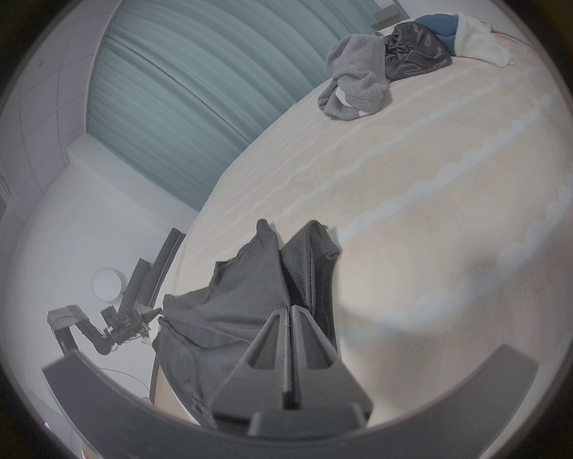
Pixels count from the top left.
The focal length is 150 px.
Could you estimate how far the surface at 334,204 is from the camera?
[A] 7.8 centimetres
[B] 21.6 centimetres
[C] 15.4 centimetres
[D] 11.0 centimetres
C
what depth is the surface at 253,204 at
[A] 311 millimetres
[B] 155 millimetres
A
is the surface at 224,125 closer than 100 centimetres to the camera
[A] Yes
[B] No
B
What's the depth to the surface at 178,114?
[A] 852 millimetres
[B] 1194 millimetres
B
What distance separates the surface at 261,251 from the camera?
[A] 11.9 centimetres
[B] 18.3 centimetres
B
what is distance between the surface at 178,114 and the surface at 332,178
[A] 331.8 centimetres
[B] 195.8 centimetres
B
